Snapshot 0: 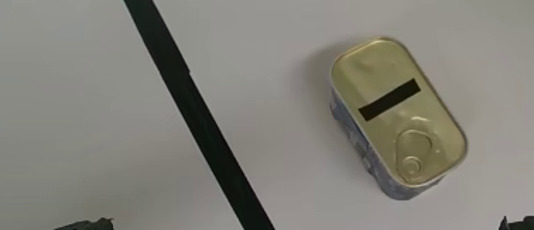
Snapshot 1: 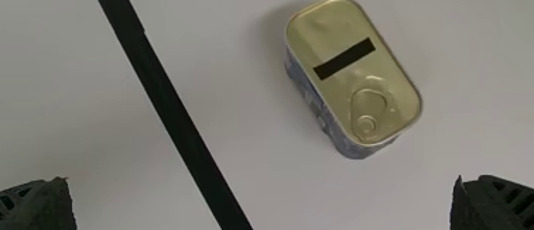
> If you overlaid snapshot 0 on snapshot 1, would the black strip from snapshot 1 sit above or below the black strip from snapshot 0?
Above.
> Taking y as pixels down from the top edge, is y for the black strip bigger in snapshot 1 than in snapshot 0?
No.
